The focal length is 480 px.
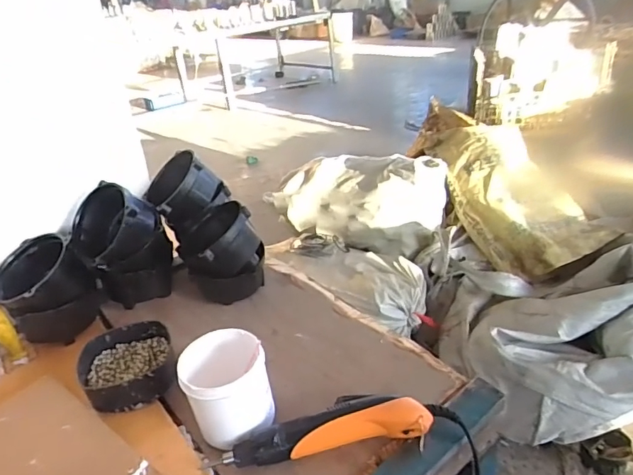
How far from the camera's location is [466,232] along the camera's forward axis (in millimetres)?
1764

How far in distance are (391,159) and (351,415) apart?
1.44 meters

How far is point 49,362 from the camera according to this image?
0.72m

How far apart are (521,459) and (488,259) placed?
2.122ft

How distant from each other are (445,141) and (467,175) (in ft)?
0.93

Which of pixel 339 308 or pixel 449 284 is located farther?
pixel 449 284

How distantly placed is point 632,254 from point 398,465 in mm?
1312

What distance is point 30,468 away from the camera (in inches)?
21.29

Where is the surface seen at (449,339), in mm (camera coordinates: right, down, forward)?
(443, 340, 1581)

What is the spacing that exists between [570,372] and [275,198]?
1.32 m

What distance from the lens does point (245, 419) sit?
53.8 centimetres

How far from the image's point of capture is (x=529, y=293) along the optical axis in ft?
5.25

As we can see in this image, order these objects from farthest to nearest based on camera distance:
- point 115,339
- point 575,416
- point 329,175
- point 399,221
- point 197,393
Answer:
1. point 329,175
2. point 399,221
3. point 575,416
4. point 115,339
5. point 197,393

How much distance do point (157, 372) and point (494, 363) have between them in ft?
3.38

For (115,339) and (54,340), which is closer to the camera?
(115,339)

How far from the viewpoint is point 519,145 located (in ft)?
6.17

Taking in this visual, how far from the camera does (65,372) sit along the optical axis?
0.69 meters

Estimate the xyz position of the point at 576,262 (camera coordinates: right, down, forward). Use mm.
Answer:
(845, 82, 1546)

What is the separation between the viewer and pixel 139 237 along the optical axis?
0.74 m

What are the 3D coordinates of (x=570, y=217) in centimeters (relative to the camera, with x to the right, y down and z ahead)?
(81.7, -6.5, 153.3)

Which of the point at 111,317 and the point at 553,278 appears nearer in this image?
the point at 111,317

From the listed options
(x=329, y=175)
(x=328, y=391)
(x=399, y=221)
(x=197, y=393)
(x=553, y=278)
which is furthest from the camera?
(x=329, y=175)

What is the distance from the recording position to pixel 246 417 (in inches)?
21.22
